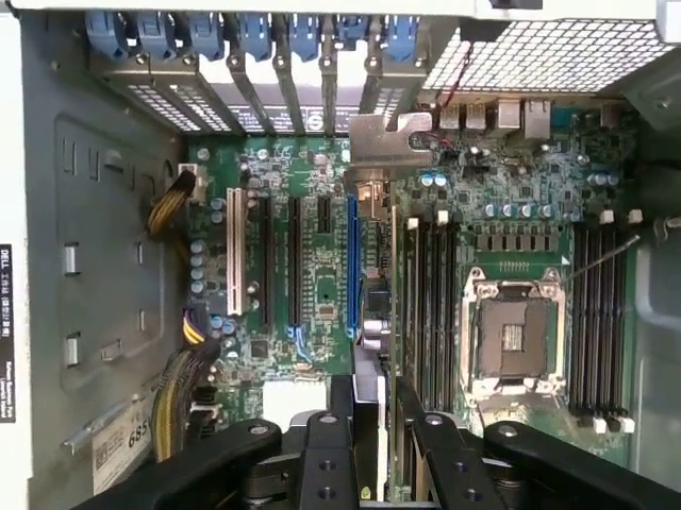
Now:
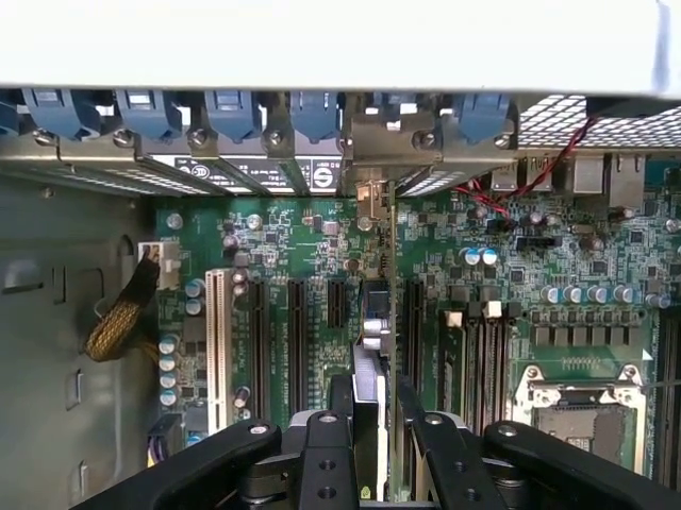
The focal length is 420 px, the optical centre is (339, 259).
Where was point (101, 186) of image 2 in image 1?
[159, 114]
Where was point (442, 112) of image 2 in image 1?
[381, 46]
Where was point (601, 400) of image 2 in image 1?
[530, 294]
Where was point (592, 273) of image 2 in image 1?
[521, 196]
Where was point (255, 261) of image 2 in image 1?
[264, 185]
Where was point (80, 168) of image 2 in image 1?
[158, 83]
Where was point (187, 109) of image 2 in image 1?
[228, 43]
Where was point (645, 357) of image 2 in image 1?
[564, 262]
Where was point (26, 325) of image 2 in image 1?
[114, 194]
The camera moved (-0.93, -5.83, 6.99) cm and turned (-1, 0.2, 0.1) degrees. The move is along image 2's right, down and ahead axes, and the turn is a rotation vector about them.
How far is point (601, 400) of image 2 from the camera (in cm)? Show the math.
Same point in image 1: (530, 294)
Lens distortion: small
Corrected for the turn = (530, 294) rotated by (1, -0.2, -0.1) degrees = (528, 286)
Shift in y = 286 - 400 = -114 px
Pixels from centre = 286 - 259 = 27 px
Depth = (focal length * move down - pixels from centre * move ahead) / shift = (420 * (-5.83) - 27 * 6.99) / (-114) = (-2448.6 - 188.73) / (-114) = -2637.33 / (-114) = 23.1 cm
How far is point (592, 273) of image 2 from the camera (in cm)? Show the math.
Same point in image 1: (521, 196)
Lens distortion: small
Corrected for the turn = (521, 196) rotated by (1, -0.2, -0.1) degrees = (520, 188)
Shift in y = 188 - 273 = -85 px
Pixels from centre = 188 - 259 = -71 px
Depth = (focal length * move down - pixels from centre * move ahead) / shift = (420 * (-5.83) - (-71) * 6.99) / (-85) = (-2448.6 - (-496.29)) / (-85) = -1952.31 / (-85) = 23.0 cm
